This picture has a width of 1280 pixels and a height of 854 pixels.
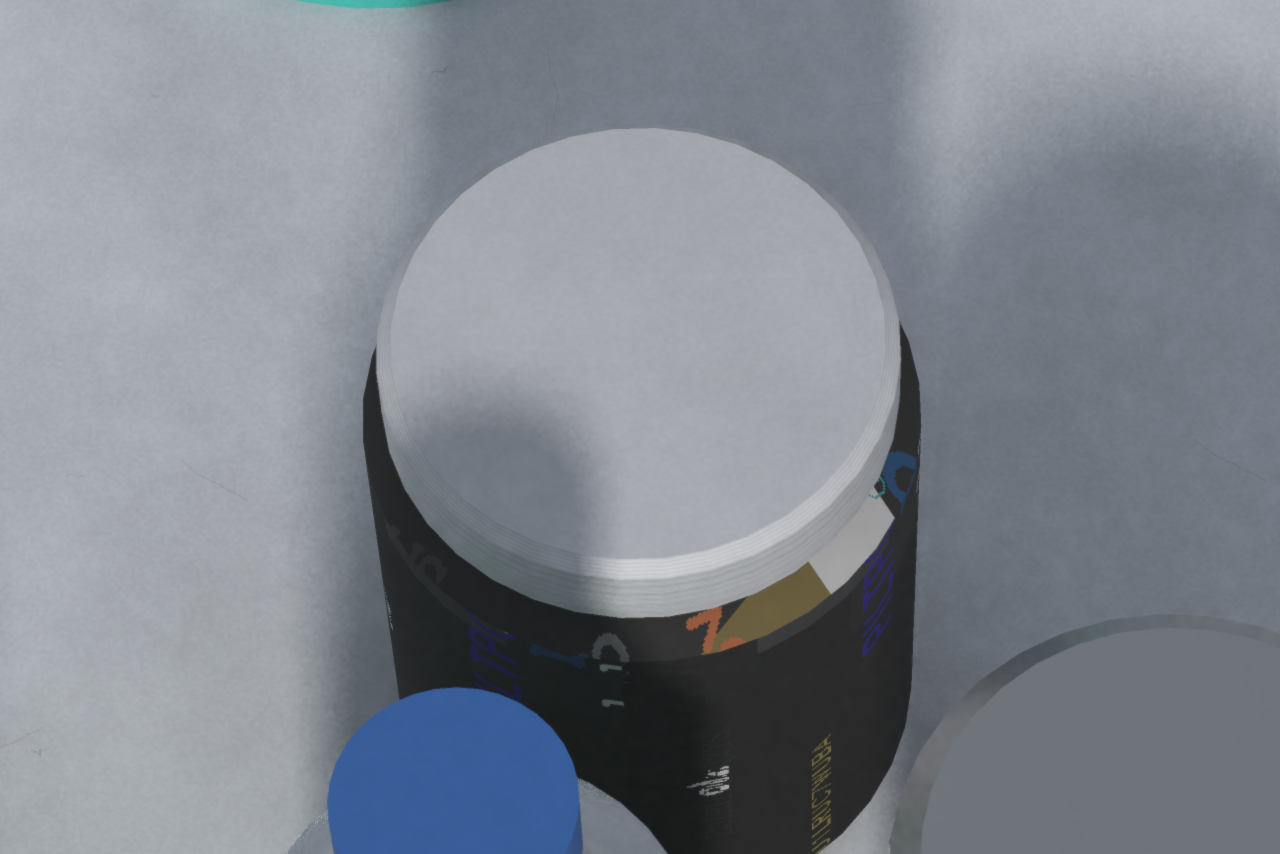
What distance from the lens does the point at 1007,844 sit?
0.723 m

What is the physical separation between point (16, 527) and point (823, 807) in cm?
13.7

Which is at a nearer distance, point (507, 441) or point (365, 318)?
point (507, 441)

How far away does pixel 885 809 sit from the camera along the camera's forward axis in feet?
2.778

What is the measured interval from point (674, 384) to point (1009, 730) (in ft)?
0.224

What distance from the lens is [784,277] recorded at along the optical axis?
2.519 feet

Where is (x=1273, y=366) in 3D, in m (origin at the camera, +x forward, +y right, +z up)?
(0.881, 0.098, 0.009)

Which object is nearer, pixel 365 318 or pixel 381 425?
pixel 381 425

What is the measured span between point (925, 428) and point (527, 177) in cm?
12.2

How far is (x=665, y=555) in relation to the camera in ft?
2.454

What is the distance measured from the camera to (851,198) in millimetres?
898

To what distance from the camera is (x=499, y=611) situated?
2.511ft

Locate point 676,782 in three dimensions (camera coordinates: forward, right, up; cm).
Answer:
(79.6, 0.5, -5.0)

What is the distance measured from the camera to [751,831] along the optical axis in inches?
32.16

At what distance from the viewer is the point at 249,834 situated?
84.7 centimetres

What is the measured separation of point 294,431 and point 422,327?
0.387 ft
